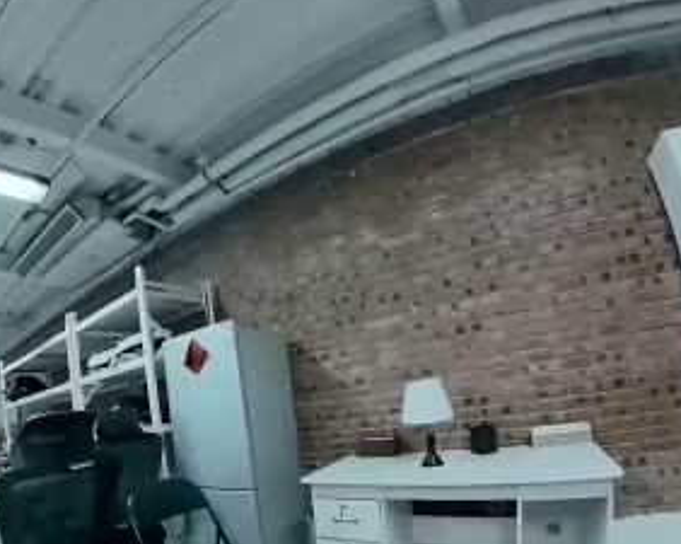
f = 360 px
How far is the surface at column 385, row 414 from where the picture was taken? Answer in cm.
It's roughly 197.4 centimeters from the lens.
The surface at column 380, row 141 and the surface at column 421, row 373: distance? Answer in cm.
roughly 137.7 centimeters
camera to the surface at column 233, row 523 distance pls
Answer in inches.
57.8 inches, roughly.
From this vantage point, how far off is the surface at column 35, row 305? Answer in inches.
It's 147.3 inches away.
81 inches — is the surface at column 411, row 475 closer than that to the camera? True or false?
true
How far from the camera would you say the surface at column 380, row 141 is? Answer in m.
The depth is 2.383 meters.
